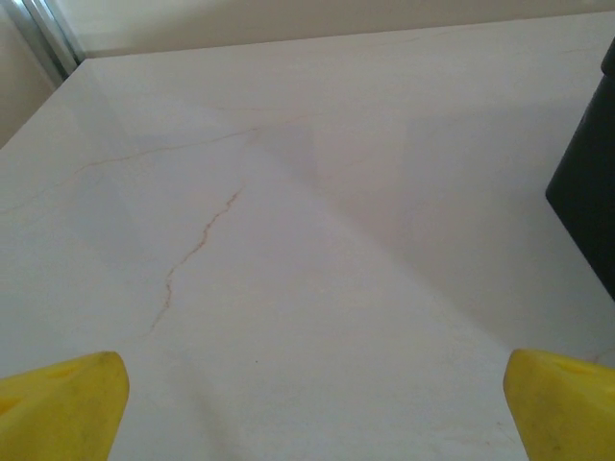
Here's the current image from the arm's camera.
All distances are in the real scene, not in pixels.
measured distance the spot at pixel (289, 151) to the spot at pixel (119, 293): 138 millimeters
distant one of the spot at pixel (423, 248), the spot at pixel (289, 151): The spot at pixel (289, 151)
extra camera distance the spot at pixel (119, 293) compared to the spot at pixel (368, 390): 46 millimeters
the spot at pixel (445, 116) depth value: 267 millimeters
